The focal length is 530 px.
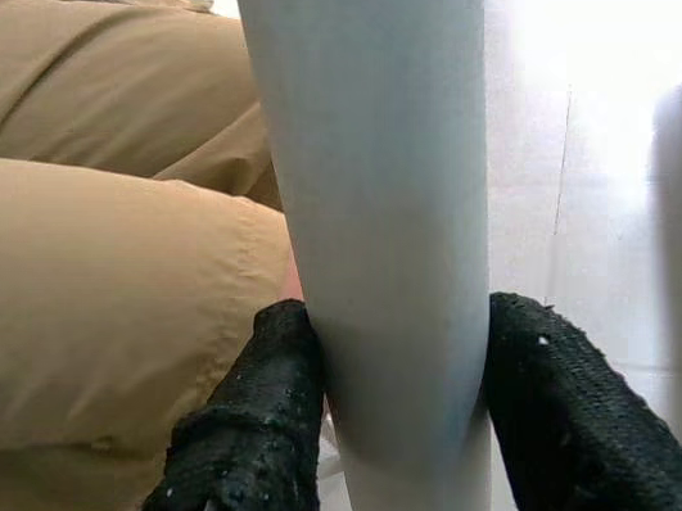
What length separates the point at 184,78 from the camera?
0.414 metres

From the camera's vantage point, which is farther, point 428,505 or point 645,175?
point 645,175

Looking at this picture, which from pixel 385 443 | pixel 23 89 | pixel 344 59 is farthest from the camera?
pixel 23 89

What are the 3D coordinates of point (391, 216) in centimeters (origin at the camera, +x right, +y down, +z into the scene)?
(0.7, -0.5, 6.8)

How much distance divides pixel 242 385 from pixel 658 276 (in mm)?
1185

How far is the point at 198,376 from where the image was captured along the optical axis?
0.710 feet

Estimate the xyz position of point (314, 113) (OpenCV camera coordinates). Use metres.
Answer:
(-0.003, -0.018, 0.066)

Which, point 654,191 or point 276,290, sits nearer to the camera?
point 276,290

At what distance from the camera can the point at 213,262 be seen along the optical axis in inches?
9.22

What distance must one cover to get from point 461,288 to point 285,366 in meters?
0.028

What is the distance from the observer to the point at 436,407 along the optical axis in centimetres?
8.3

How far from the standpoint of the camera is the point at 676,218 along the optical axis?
1148 mm

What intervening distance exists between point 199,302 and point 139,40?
0.288 m

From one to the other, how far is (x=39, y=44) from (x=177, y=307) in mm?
301

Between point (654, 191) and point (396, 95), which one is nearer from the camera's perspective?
point (396, 95)

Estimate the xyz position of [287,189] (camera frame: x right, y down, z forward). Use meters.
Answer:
(-0.008, -0.009, 0.075)

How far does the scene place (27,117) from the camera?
0.389 m

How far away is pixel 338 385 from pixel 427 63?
5.2 centimetres

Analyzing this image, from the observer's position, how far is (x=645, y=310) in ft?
3.272

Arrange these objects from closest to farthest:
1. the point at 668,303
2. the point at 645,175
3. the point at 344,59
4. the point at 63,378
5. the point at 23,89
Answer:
the point at 344,59 < the point at 63,378 < the point at 23,89 < the point at 668,303 < the point at 645,175

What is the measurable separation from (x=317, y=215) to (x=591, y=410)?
43mm

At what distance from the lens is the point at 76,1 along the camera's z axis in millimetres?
438

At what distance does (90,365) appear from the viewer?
209 millimetres
